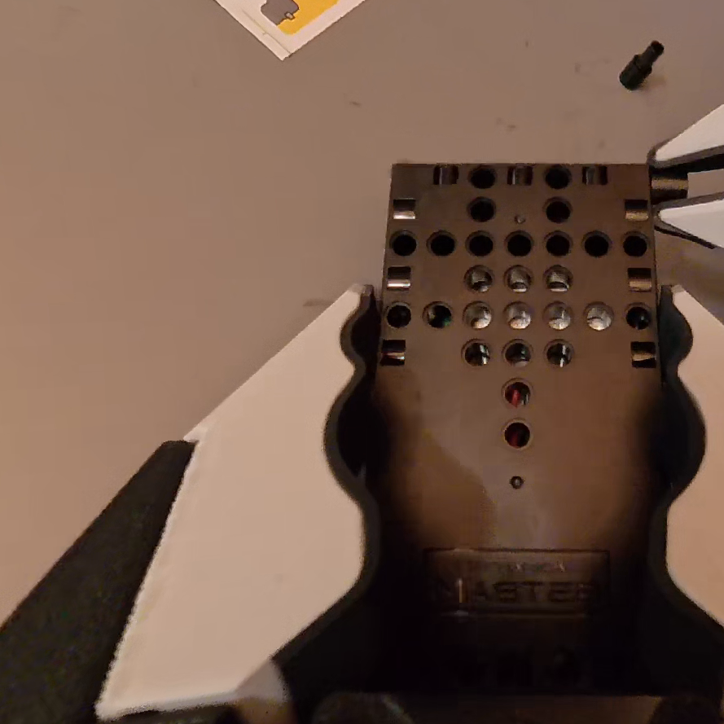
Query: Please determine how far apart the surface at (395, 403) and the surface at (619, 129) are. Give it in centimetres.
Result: 12.7
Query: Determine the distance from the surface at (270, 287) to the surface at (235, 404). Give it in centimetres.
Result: 5.6
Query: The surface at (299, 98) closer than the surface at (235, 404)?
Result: No
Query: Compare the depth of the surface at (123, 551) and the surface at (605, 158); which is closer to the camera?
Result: surface at (123, 551)
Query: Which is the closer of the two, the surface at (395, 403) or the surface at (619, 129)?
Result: surface at (395, 403)
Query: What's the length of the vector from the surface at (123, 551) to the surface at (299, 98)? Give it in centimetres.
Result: 12.4
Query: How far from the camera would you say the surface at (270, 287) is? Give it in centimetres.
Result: 15.6
